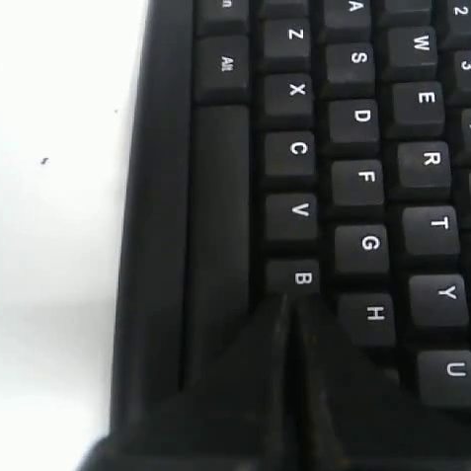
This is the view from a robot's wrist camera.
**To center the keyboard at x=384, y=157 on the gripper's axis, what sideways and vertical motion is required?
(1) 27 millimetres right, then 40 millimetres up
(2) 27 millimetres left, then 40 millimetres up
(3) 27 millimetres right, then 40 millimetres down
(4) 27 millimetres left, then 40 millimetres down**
1

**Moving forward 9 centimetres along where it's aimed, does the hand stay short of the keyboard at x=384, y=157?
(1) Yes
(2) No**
2

